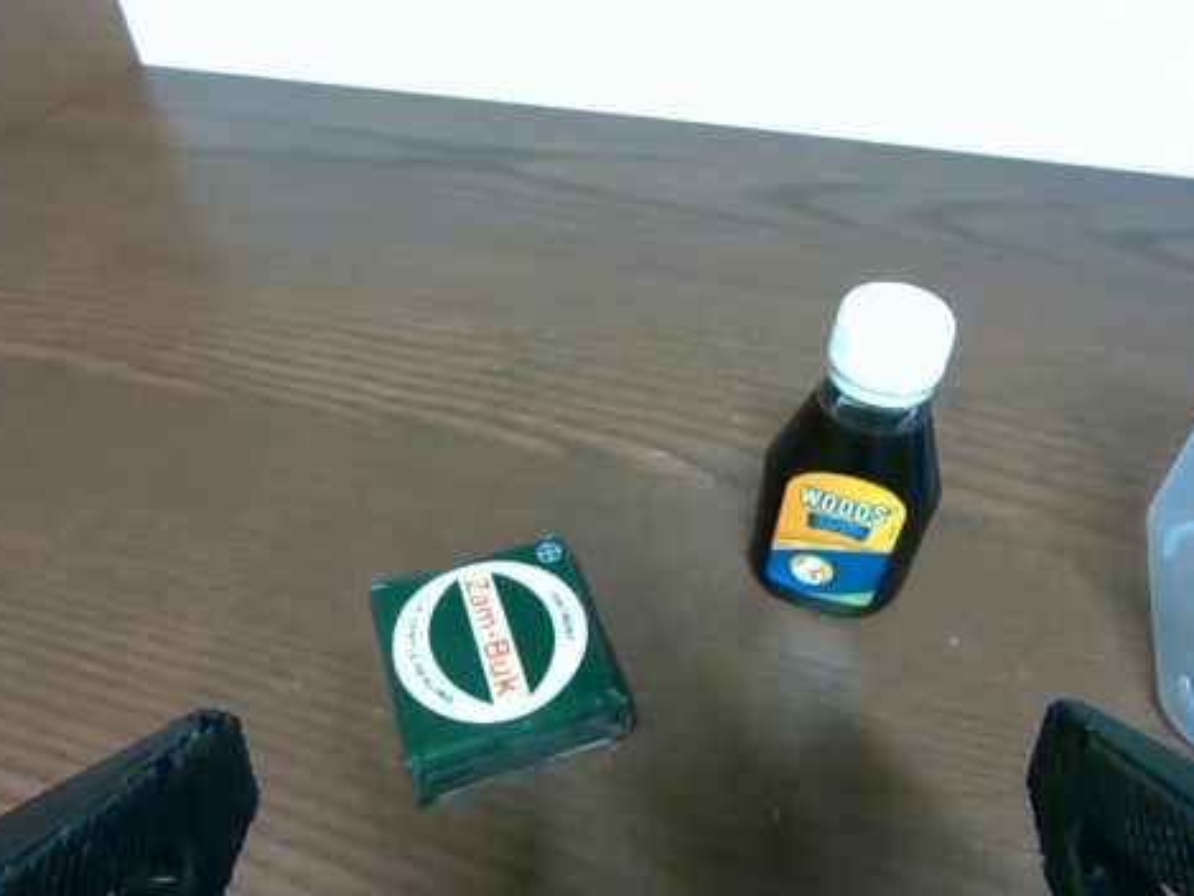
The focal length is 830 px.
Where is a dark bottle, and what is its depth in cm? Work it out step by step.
Position in the image: (851, 459)
Edge pixels: (787, 423), (937, 473)
Span in pixels = √((937 - 787)² + (473 - 423)²) = 158 px
Real span ≈ 4.6 cm
Distance = focal length × real span / span in pixels = 830 × 4.6 / 158 = 24.2 cm
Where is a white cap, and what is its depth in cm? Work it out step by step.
Position in the image: (897, 319)
Edge pixels: (876, 405), (905, 287)
Span in pixels = √((905 - 876)² + (405 - 287)²) = 122 px
Real span ≈ 3.3 cm
Distance = focal length × real span / span in pixels = 830 × 3.3 / 122 = 22.5 cm
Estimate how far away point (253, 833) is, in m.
0.23
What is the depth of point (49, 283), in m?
0.42
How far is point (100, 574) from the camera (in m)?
0.29
